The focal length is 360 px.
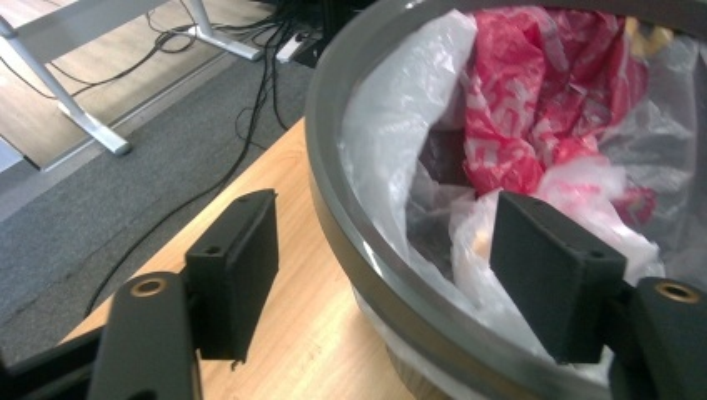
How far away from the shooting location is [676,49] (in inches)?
8.31

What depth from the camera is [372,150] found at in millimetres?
157

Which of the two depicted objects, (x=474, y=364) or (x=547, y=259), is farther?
(x=474, y=364)

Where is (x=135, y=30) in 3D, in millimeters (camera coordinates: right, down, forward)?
(-1224, -953, 2021)

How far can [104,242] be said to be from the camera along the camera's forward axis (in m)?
1.214

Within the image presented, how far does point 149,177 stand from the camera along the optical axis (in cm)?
137.0

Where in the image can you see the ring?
(334, 192)

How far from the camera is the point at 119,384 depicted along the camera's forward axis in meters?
0.048

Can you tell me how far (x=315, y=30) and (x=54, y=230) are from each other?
1433 mm

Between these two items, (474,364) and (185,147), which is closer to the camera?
(474,364)

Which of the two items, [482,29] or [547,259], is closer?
[547,259]

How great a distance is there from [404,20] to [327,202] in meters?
0.131

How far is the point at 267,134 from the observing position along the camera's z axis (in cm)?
147.0

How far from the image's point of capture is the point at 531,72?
9.14 inches

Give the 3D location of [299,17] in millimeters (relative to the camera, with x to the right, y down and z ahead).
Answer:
(-292, -987, 1949)

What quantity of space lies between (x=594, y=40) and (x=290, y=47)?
175.1cm

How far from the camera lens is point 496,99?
0.234 metres

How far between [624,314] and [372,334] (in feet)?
1.107
